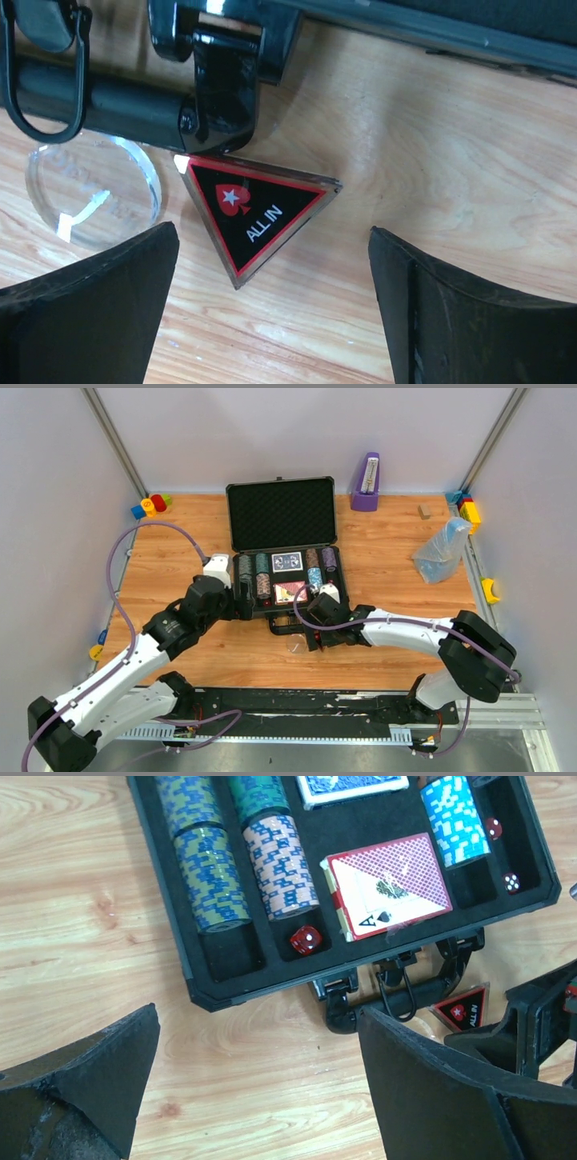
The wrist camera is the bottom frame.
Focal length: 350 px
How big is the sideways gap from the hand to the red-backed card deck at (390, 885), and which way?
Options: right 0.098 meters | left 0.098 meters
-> right 0.098 meters
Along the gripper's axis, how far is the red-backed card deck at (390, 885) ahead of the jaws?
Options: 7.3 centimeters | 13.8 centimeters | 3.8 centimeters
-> 13.8 centimeters
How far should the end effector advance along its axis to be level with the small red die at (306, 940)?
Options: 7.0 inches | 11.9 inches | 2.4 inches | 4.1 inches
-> 4.1 inches
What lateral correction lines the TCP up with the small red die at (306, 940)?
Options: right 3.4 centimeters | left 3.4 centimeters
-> right 3.4 centimeters
